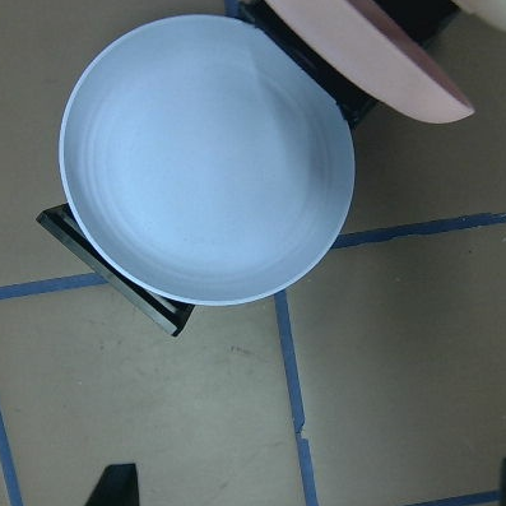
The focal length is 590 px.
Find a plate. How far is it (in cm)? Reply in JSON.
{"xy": [208, 158], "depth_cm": 44.4}
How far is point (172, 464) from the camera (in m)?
0.496
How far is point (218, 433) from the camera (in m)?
0.494
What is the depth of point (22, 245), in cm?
46.4
